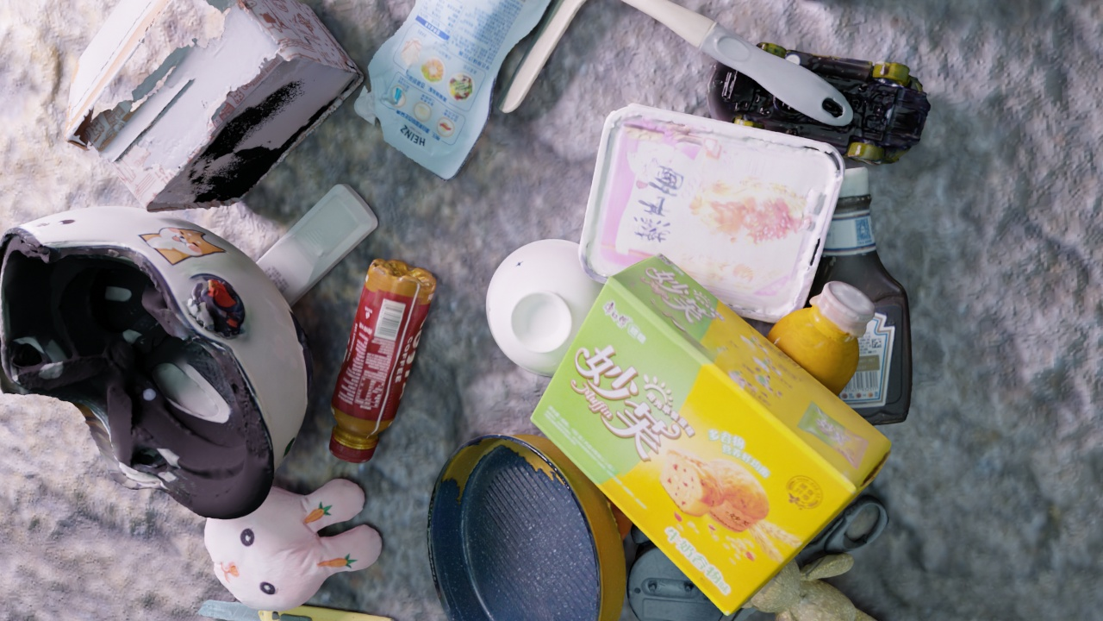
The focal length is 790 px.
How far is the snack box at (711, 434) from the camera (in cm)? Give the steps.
Endpoints: (588, 311), (818, 534)
True size: about 22.8 cm
Apparent size = sqrt((818 - 588)^2 + (534 - 311)^2) = 320 px
Distance from the camera = focal length * true size / apparent size = 790 * 22.8 / 320 = 56.3 cm
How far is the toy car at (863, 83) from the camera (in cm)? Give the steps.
Endpoints: (709, 86), (926, 120)
True size: about 16.2 cm
Apparent size = sqrt((926 - 709)^2 + (120 - 86)^2) = 220 px
Distance from the camera = focal length * true size / apparent size = 790 * 16.2 / 220 = 58.2 cm
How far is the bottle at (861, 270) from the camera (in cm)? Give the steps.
Endpoints: (842, 185), (907, 416)
True size: about 18.4 cm
Apparent size = sqrt((907 - 842)^2 + (416 - 185)^2) = 240 px
Distance from the camera = focal length * true size / apparent size = 790 * 18.4 / 240 = 60.6 cm
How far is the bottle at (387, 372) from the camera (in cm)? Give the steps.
Endpoints: (407, 264), (346, 461)
True size: about 17.7 cm
Apparent size = sqrt((407 - 346)^2 + (461 - 264)^2) = 206 px
Distance from the camera = focal length * true size / apparent size = 790 * 17.7 / 206 = 67.9 cm
